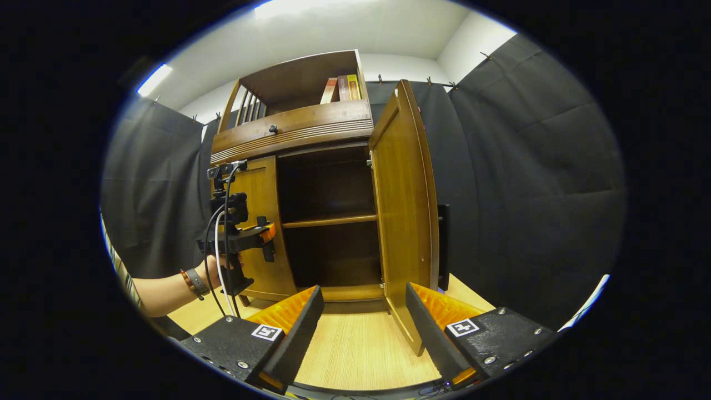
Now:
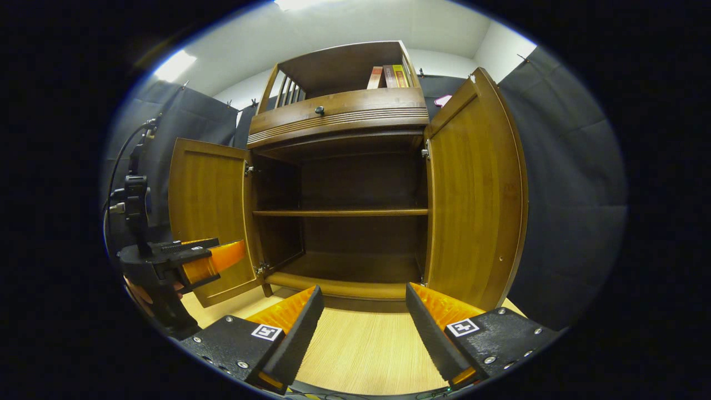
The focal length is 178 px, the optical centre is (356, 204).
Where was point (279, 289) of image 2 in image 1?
[253, 300]
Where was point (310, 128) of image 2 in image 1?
[266, 146]
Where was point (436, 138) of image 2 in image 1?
[376, 148]
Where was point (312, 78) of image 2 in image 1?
[272, 91]
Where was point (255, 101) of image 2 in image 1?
[219, 115]
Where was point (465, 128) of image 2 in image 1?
[392, 141]
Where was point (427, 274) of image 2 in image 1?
[383, 275]
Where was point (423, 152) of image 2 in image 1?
[368, 162]
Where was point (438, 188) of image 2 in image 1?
[381, 195]
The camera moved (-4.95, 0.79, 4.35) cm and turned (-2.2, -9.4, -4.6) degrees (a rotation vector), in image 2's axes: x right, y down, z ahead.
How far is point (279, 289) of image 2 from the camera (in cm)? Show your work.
Same point in image 1: (253, 300)
Lens distortion: too large to triangulate
Depth by eye ≈ 66.3 cm
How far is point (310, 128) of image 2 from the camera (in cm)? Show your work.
Same point in image 1: (266, 146)
Lens distortion: too large to triangulate
Depth by eye ≈ 46.8 cm
